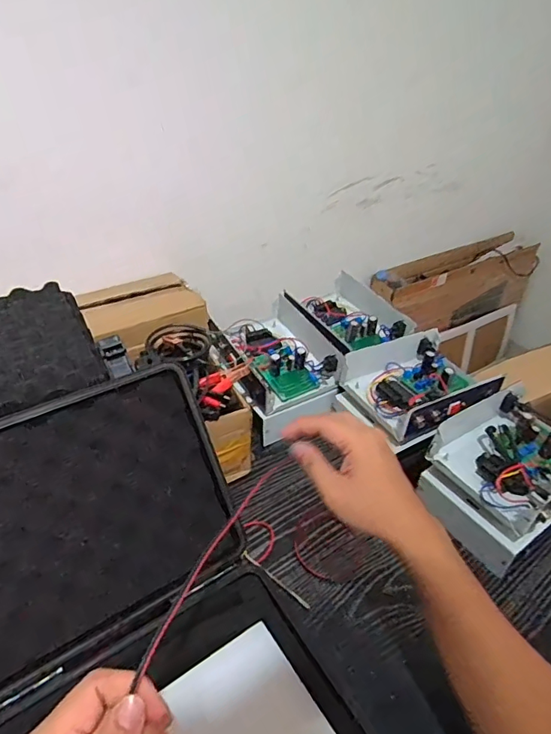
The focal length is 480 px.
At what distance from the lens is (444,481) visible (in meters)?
0.622

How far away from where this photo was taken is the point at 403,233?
1723 millimetres

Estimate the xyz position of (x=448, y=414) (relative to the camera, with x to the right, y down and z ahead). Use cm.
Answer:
(24.6, 6.8, 68.0)

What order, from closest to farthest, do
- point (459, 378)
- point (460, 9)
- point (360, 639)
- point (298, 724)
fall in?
point (298, 724) < point (360, 639) < point (459, 378) < point (460, 9)

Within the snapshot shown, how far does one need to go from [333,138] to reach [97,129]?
848mm

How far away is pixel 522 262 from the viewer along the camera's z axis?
2083 mm

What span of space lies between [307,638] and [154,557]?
0.670 ft

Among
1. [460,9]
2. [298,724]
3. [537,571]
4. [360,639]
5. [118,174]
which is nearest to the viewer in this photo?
[298,724]

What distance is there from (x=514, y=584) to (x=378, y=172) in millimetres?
1403

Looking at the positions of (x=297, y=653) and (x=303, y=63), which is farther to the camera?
(x=303, y=63)

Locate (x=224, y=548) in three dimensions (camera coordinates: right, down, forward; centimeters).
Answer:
(-5.3, 19.0, 49.9)

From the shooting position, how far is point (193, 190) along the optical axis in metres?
1.306

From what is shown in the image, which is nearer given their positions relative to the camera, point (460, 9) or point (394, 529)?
point (394, 529)

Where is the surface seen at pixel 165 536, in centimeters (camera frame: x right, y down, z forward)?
(-10.8, 16.7, 46.9)

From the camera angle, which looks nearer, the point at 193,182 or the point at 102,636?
the point at 102,636

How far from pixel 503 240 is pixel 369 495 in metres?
1.912

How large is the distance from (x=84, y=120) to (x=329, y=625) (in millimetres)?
1185

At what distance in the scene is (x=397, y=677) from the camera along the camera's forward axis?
1.663 feet

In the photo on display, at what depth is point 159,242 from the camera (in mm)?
1313

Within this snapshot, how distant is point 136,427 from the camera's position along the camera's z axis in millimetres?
473

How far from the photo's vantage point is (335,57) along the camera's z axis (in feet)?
5.020

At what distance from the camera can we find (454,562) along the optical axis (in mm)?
404

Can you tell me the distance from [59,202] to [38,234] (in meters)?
0.098
